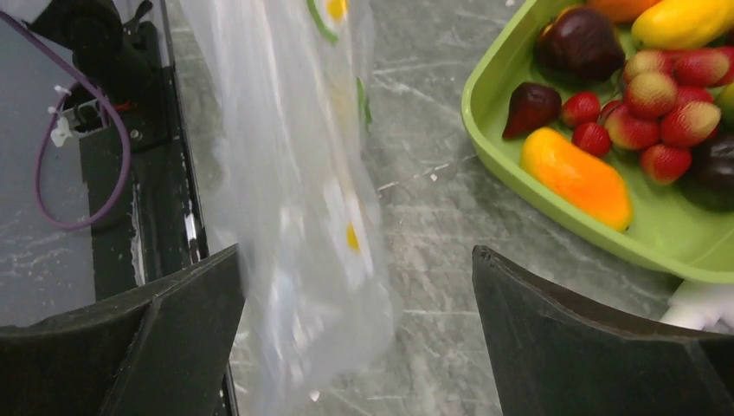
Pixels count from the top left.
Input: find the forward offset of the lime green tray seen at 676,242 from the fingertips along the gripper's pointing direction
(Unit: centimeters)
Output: 11.9
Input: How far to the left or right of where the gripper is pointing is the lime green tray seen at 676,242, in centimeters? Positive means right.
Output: 29.1
